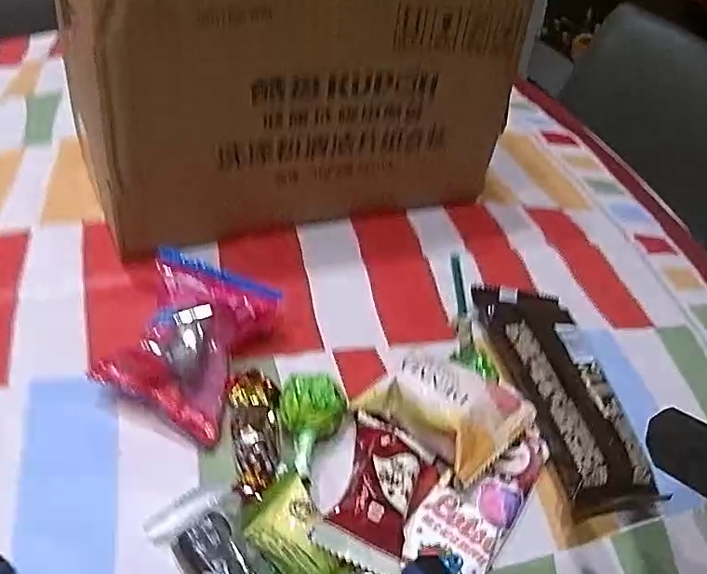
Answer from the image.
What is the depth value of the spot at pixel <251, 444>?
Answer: Approximately 0.193 m.
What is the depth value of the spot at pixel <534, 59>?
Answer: Approximately 2.420 m.
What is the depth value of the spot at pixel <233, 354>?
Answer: Approximately 0.243 m.
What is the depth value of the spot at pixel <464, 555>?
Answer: Approximately 0.182 m.
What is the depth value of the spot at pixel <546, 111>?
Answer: Approximately 0.558 m.
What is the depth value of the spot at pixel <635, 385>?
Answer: Approximately 0.281 m.
